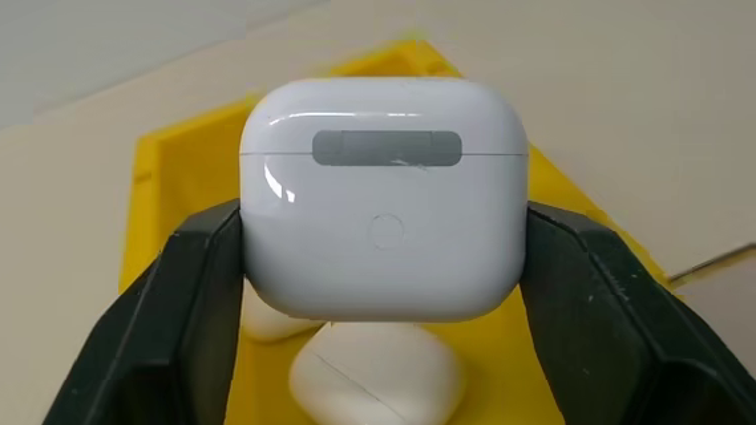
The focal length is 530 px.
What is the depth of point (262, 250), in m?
0.089
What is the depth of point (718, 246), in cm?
17.8
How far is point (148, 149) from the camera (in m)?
0.190
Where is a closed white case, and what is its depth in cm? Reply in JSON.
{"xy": [384, 189], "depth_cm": 8.7}
